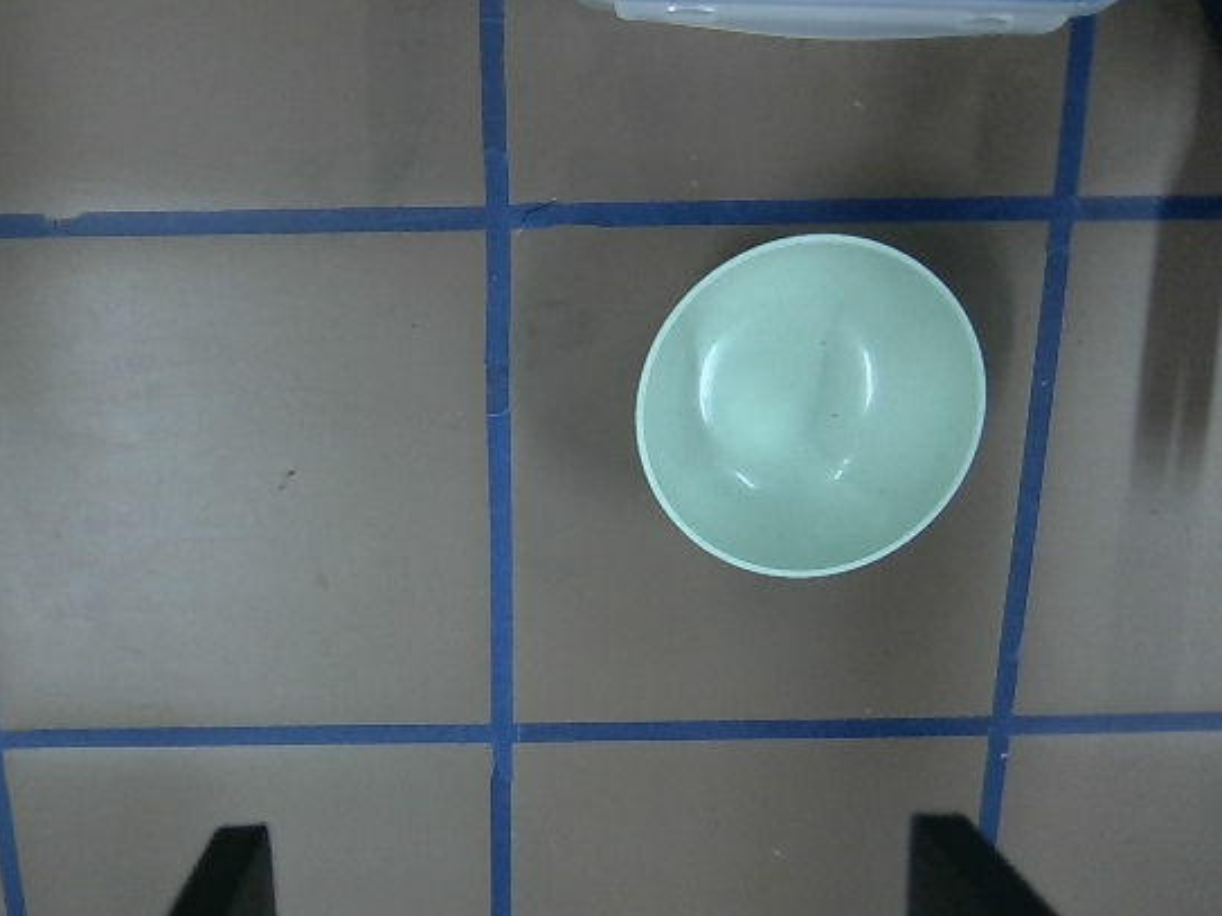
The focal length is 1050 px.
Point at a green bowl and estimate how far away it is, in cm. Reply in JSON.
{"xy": [813, 388], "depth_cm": 45.4}
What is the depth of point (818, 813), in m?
0.510
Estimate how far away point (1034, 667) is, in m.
0.491
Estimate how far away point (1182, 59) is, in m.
0.425
